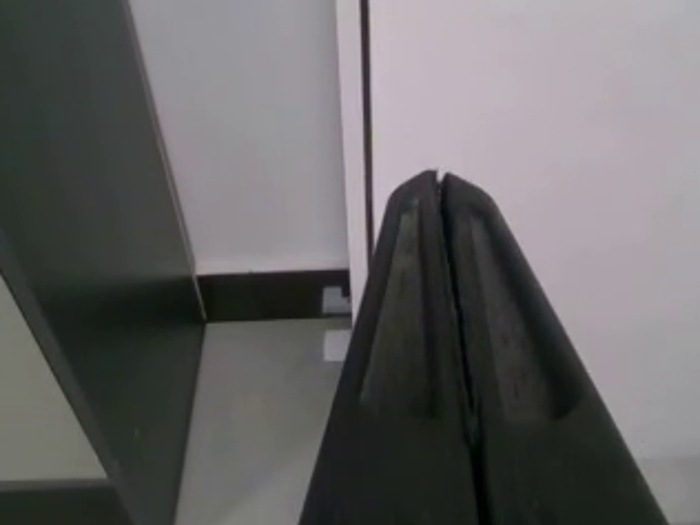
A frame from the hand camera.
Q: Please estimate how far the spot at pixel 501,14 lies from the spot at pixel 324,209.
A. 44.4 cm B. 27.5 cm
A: A. 44.4 cm
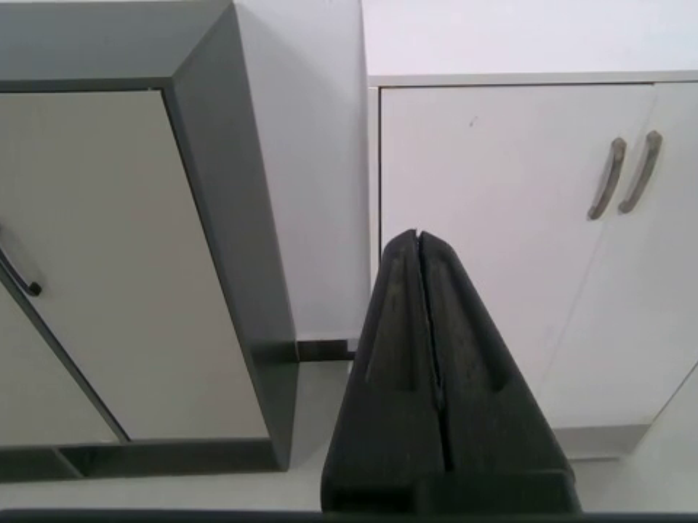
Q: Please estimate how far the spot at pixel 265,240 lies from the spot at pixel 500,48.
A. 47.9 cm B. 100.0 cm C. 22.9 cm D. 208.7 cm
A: A. 47.9 cm
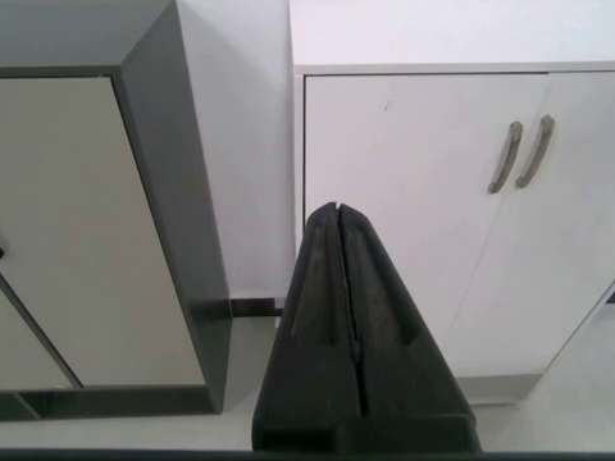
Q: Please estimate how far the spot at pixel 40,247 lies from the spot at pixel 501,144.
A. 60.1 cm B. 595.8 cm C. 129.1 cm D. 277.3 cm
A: A. 60.1 cm
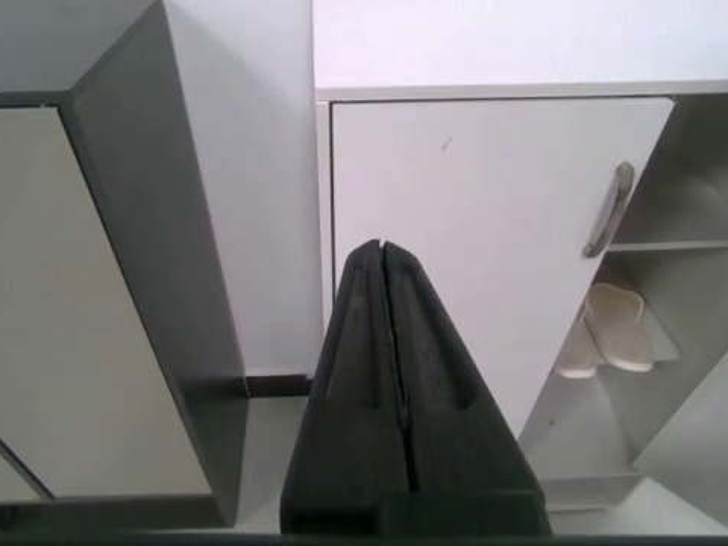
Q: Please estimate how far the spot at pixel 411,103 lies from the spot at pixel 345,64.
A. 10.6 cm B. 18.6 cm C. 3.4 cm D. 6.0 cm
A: D. 6.0 cm
